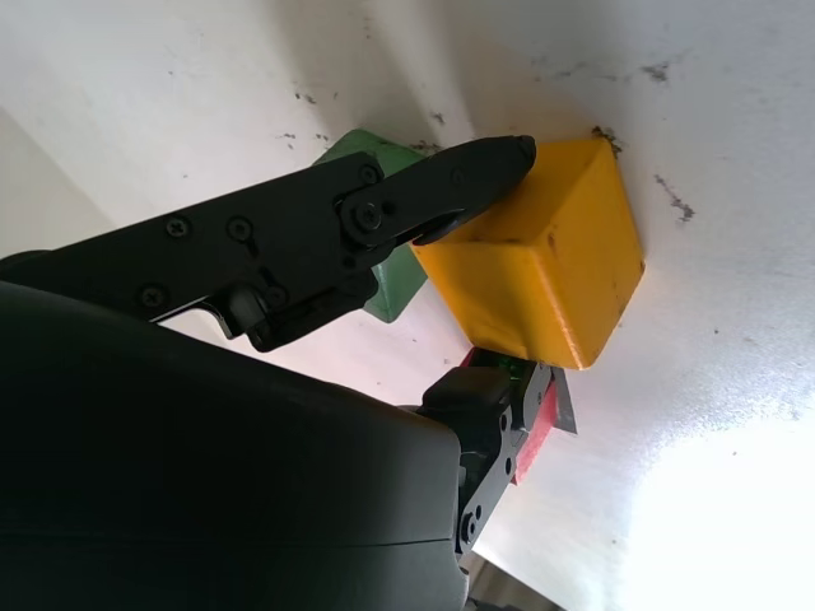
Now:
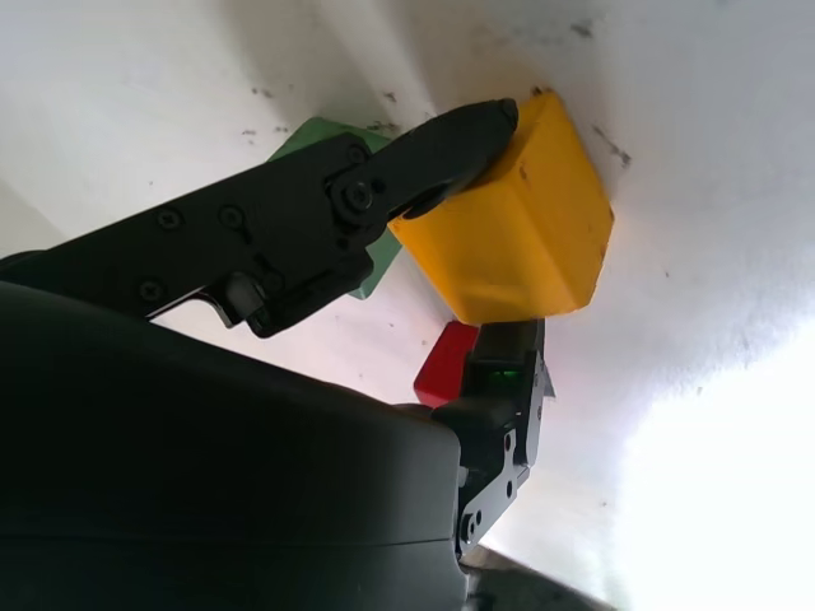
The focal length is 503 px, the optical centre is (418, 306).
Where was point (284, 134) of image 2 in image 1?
[324, 142]
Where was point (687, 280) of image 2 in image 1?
[735, 341]
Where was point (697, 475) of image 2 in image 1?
[718, 532]
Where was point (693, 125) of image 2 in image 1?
[767, 185]
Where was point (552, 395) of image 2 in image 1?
[573, 430]
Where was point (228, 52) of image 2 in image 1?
[275, 55]
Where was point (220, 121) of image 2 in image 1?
[261, 122]
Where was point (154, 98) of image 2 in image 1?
[198, 92]
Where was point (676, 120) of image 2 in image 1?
[748, 177]
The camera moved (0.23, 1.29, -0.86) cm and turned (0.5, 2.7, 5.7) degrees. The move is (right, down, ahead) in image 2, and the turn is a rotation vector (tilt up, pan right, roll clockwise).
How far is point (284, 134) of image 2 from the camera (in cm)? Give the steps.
Match in image 1: (324, 142)
Lens distortion: small
Corrected for the turn = (324, 142) rotated by (-0.5, -2.7, -5.7) degrees = (284, 157)
Disparity in y = 157 − 134 = 23 px
Pixels from centre = 157 − 306 = -149 px
Depth = (focal length × move down − pixels from centre × move ahead) / disparity = (503 × 1.29 − (-149) × (-0.86)) / 23 = (648.87 − 128.14) / 23 = 520.73 / 23 = 22.6 cm
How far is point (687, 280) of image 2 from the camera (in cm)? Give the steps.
Match in image 1: (735, 341)
Lens distortion: small
Corrected for the turn = (735, 341) rotated by (-0.5, -2.7, -5.7) degrees = (705, 315)
Disparity in y = 315 − 280 = 35 px
Pixels from centre = 315 − 306 = 9 px
Depth = (focal length × move down − pixels from centre × move ahead) / disparity = (503 × 1.29 − 9 × (-0.86)) / 35 = (648.87 − (-7.74)) / 35 = 656.61 / 35 = 18.8 cm
